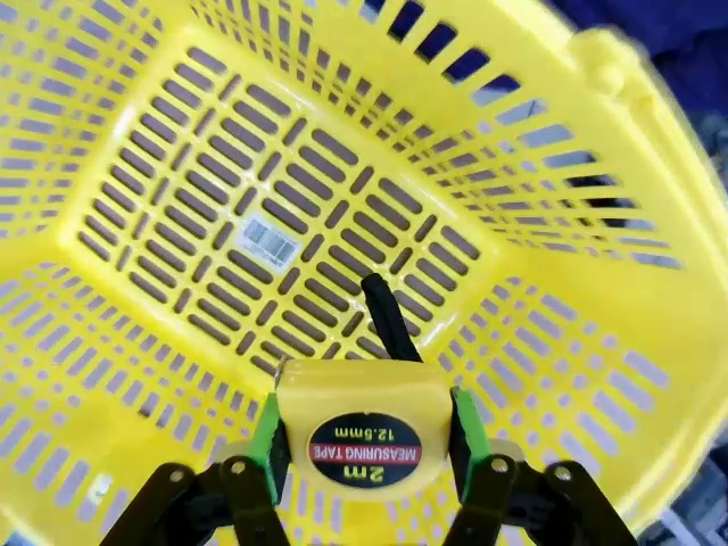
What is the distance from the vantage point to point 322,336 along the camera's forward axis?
11.24 inches

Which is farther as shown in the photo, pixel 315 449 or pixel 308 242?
pixel 308 242

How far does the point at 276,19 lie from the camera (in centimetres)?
15.9

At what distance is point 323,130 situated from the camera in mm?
252

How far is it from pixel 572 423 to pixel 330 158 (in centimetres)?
20.7

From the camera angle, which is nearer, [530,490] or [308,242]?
[530,490]

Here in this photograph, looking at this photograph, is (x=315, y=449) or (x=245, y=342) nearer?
(x=315, y=449)

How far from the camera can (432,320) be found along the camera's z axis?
0.951ft

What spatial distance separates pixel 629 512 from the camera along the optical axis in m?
0.123

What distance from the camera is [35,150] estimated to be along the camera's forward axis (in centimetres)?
17.5

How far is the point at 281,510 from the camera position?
20.9 cm

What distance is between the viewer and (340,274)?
0.907 ft

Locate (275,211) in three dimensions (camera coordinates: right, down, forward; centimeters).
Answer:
(-5.8, -4.7, 26.4)

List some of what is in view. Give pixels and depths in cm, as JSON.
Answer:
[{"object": "tape measure", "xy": [364, 427], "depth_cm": 12.1}]

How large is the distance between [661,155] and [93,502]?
0.247 metres

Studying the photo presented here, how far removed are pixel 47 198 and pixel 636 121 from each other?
306mm

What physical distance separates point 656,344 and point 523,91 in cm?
12.3

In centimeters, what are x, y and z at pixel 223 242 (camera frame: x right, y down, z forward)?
(-9.4, -2.7, 26.5)
